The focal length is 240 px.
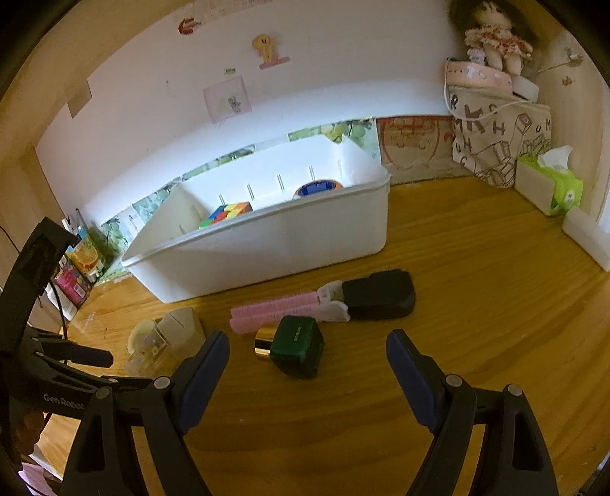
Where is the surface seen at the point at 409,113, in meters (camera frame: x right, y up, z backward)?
(0.181, 0.277, -0.325)

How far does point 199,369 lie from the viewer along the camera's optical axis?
0.251 feet

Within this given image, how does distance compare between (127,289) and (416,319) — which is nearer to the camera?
(416,319)

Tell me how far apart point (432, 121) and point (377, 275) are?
1.185 ft

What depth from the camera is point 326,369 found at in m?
0.17

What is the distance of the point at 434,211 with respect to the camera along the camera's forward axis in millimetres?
272

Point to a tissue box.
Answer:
(549, 185)

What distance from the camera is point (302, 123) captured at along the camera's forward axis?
1.113ft

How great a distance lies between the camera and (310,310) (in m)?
0.18

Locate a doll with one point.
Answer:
(495, 38)

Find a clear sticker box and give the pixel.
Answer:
(146, 349)

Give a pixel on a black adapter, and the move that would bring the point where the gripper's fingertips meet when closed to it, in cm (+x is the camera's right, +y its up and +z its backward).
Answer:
(377, 293), offset (5.2, 1.6, -4.8)

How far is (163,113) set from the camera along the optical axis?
11.36 inches

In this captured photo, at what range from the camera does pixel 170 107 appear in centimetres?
28.5

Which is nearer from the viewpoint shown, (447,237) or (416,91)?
(447,237)

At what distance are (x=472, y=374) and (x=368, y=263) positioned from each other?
0.15 metres

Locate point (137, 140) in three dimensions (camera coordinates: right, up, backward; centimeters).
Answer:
(-32.6, 24.2, -30.9)

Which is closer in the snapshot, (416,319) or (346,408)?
(346,408)

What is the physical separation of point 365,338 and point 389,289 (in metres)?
0.04

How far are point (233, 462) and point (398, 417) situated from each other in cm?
12.2

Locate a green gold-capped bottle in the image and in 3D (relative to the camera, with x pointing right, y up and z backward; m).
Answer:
[293, 347], at (-0.009, -0.051, -0.146)

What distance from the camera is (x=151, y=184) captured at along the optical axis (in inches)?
14.64

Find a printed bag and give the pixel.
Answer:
(500, 140)
